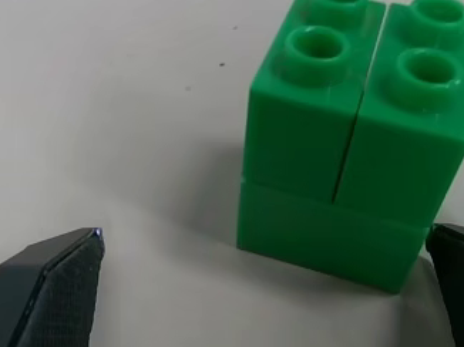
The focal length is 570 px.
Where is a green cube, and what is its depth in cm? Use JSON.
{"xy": [308, 87], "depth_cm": 8.4}
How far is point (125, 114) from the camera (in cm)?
13.5
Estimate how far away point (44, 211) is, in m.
0.116
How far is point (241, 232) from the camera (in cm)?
10.5
